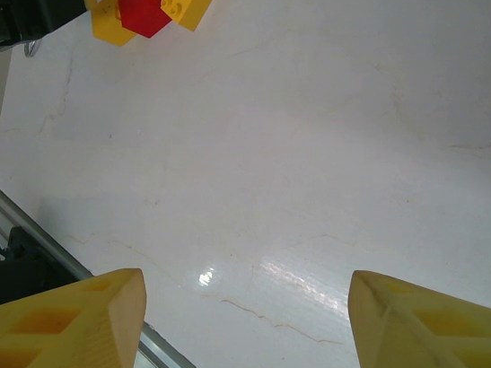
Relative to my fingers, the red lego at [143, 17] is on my left.
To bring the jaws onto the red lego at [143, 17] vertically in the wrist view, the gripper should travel 0.05 metres up.
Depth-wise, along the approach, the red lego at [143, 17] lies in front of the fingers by 0.27 metres.
